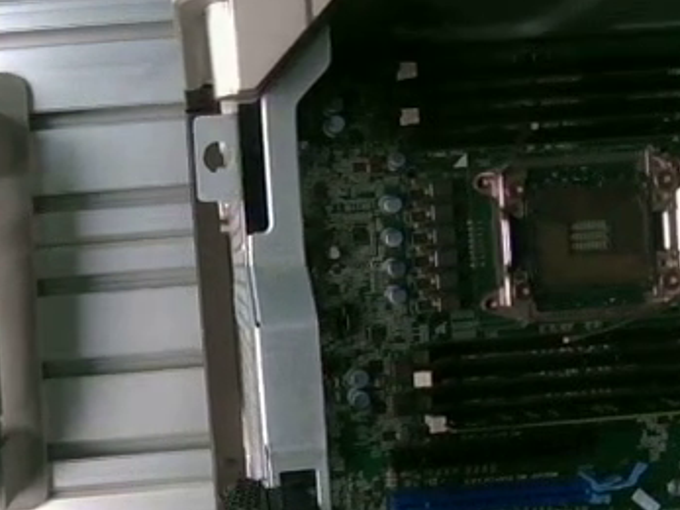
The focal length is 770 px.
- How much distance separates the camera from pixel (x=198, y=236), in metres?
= 0.348
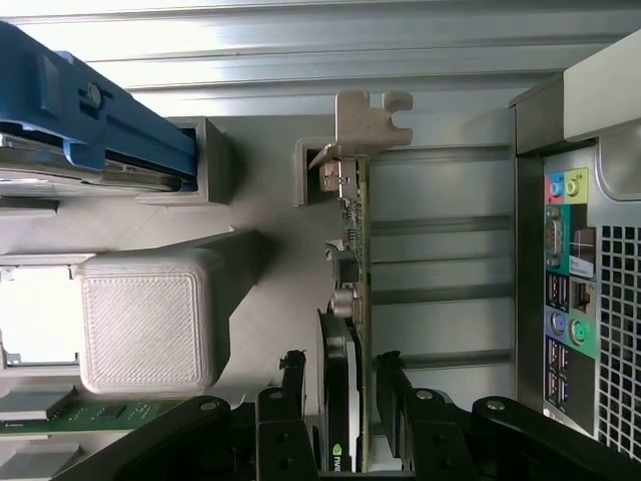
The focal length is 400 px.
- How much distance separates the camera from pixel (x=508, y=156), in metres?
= 0.220
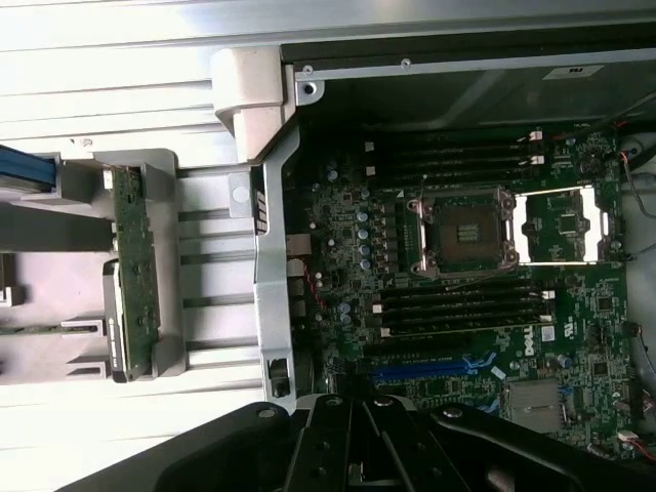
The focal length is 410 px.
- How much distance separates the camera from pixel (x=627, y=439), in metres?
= 0.357
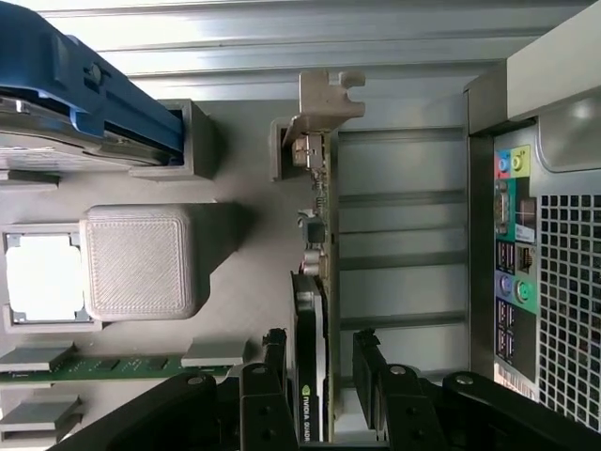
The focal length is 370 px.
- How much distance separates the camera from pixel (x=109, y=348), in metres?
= 0.233
